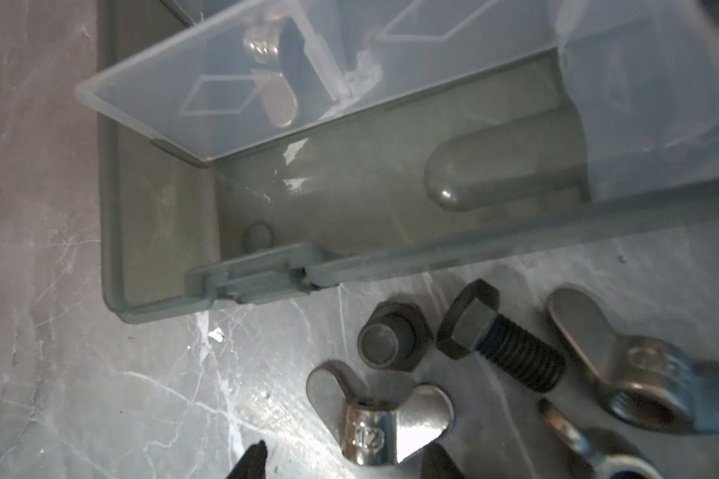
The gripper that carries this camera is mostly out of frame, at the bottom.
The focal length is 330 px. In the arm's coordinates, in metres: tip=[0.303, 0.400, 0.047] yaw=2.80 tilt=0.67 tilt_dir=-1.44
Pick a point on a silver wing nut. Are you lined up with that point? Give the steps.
Silver wing nut: at (376, 420)
Where the gripper would land if lowered straight down: (356, 441)
Offset right in the picture ≈ 0.007 m
Offset up in the picture ≈ 0.008 m
Picture right, in the arm's axes = (cos(yaw), sin(yaw)) = (cos(2.80), sin(2.80)) = (-0.942, 0.335)
Picture up, in the arm's axes = (-sin(yaw), cos(yaw)) = (-0.335, -0.942)
Move = offset right · picture right + offset up · picture up = 0.007 · (-0.942, 0.335) + 0.008 · (-0.335, -0.942) = (-0.009, -0.005) m
Target = tip + move = (0.303, 0.400) + (-0.009, -0.005) = (0.294, 0.395) m
Length of the move = √((-0.009)² + (-0.005)²) = 0.010 m
Lined up (within 0.02 m)? 0.010 < 0.02, so yes
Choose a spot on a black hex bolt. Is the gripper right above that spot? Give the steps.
Black hex bolt: at (495, 338)
Where the gripper would land if lowered straight down: (356, 441)
Offset right in the picture ≈ 0.044 m
Offset up in the picture ≈ 0.032 m
Picture right, in the arm's axes = (cos(yaw), sin(yaw)) = (cos(2.80), sin(2.80)) = (-0.942, 0.335)
Picture up, in the arm's axes = (-sin(yaw), cos(yaw)) = (-0.335, -0.942)
Move = offset right · picture right + offset up · picture up = 0.044 · (-0.942, 0.335) + 0.032 · (-0.335, -0.942) = (-0.052, -0.015) m
Target = tip + move = (0.303, 0.400) + (-0.052, -0.015) = (0.251, 0.385) m
Length of the move = √((-0.052)² + (-0.015)²) = 0.054 m
Lined up (within 0.02 m)? 0.054 ≥ 0.02, so no
